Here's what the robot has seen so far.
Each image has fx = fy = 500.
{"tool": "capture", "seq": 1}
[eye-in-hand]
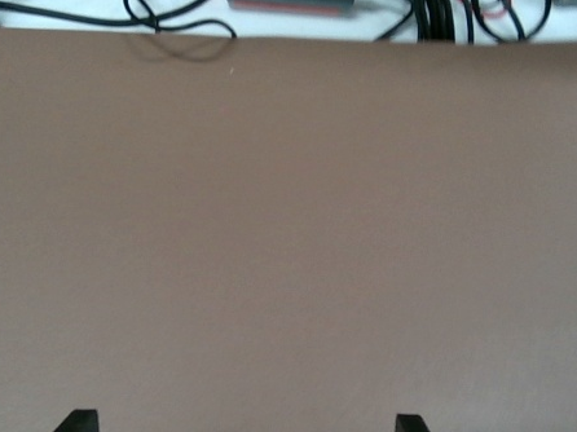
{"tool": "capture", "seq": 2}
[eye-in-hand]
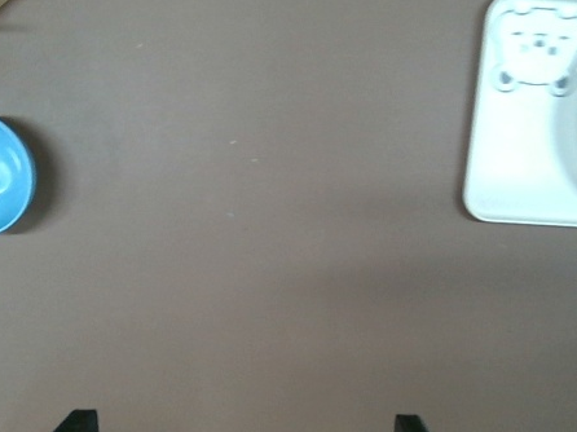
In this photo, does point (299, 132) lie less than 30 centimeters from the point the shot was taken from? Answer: no
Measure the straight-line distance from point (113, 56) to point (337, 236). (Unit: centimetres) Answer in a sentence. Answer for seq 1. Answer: Point (113, 56) and point (337, 236) sit about 18.4 centimeters from each other.
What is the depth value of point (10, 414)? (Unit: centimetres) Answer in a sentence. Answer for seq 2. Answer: Point (10, 414) lies at roughly 61.1 centimeters from the camera.
